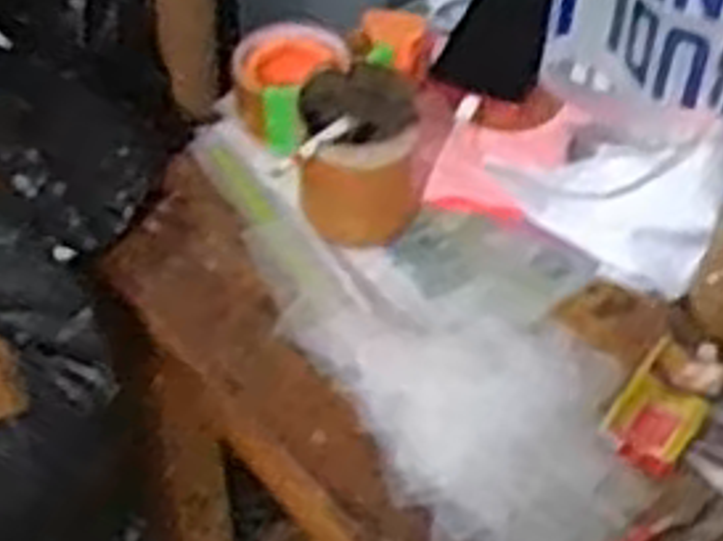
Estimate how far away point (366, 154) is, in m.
0.95
